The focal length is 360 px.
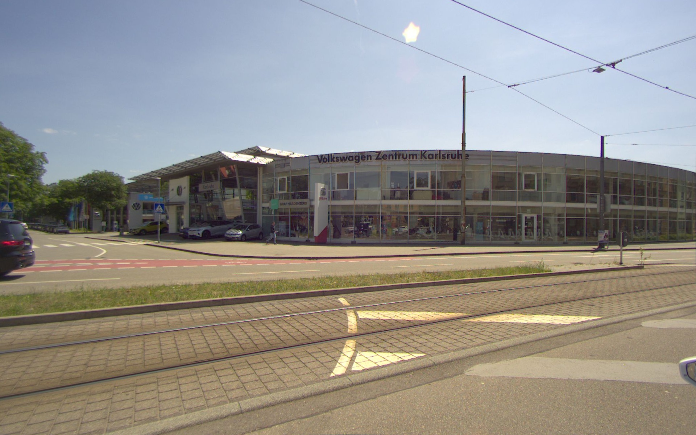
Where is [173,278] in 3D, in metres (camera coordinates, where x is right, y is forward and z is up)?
(-4.60, 9.29, -1.46)

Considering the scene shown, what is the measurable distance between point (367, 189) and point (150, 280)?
71.3 ft

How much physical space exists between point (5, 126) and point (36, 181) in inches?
380

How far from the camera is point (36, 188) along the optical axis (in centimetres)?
6057

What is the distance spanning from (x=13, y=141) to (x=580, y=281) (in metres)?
79.9

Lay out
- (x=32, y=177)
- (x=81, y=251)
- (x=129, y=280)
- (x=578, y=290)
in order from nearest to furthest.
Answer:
(x=578, y=290)
(x=129, y=280)
(x=81, y=251)
(x=32, y=177)

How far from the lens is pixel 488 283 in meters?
8.71

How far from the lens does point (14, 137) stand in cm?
5911

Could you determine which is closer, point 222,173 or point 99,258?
point 99,258

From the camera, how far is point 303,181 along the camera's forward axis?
34856 mm

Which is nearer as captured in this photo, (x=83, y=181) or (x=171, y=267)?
(x=171, y=267)

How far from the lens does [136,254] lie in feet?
57.0

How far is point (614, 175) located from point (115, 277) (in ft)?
122

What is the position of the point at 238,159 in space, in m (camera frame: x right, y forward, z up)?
(-10.38, 33.10, 5.37)

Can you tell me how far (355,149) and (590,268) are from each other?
2038cm

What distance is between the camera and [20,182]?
183ft

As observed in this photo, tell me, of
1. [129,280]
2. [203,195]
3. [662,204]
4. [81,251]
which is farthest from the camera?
[203,195]

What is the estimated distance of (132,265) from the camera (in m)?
12.5

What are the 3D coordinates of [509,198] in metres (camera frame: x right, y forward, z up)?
(12.75, 28.62, 1.64)

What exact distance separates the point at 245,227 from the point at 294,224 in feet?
14.4

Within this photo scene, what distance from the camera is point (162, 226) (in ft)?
151

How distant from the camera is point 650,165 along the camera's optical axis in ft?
111

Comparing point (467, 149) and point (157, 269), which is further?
point (467, 149)
